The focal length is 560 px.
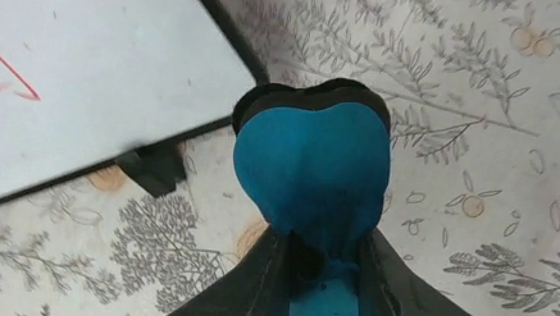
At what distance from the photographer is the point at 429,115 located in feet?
0.812

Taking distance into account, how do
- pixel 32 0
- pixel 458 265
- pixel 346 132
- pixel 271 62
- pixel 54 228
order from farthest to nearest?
pixel 54 228
pixel 271 62
pixel 458 265
pixel 32 0
pixel 346 132

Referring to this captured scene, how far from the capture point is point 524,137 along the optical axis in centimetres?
23.3

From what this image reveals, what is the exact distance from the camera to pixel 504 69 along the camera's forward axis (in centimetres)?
23.7

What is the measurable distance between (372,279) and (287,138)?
3.6 centimetres

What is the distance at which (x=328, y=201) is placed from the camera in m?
0.128

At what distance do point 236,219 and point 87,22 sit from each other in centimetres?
11.6

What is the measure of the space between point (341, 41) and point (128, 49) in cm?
9.8

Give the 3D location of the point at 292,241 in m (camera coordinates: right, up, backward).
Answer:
(0.003, -0.020, -0.132)

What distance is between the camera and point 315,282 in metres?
0.136

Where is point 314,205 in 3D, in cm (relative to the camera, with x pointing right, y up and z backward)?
(0.8, -1.1, -12.8)

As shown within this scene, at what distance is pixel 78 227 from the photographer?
0.311 m

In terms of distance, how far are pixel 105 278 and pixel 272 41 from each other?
0.153m

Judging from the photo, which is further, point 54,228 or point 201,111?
point 54,228

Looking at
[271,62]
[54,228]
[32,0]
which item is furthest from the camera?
[54,228]

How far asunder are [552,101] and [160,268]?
206 mm

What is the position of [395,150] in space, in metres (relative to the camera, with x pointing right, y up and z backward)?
(0.053, 0.004, -0.252)

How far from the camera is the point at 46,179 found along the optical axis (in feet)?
0.930

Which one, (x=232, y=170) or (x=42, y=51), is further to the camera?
(x=232, y=170)

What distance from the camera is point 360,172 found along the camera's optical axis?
0.406 feet

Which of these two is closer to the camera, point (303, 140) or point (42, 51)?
point (303, 140)

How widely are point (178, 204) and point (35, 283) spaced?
10.1 centimetres

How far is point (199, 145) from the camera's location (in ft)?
0.939
